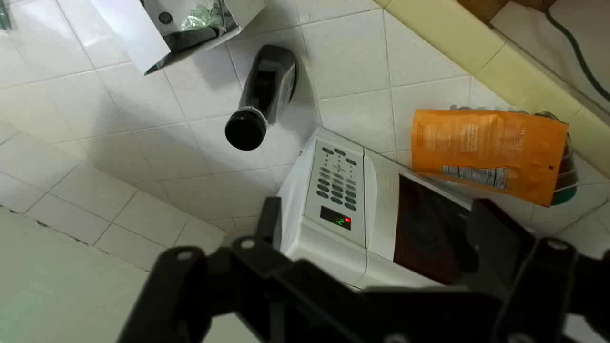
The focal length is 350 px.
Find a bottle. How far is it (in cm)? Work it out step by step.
Pixel: (269, 83)
Opposite edges: (243, 90), (281, 106)
Size in pixels = √((281 − 243)² + (106 − 90)²) = 41 px
True size ≈ 5.0 cm
Distance from the camera = focal length × true size ÷ size in pixels = 350 × 5.0 ÷ 41 = 42.7 cm
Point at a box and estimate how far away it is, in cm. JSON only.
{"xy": [136, 43], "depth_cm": 36.9}
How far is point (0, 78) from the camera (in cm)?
56.7
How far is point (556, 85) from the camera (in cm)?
47.1
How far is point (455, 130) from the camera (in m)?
0.47
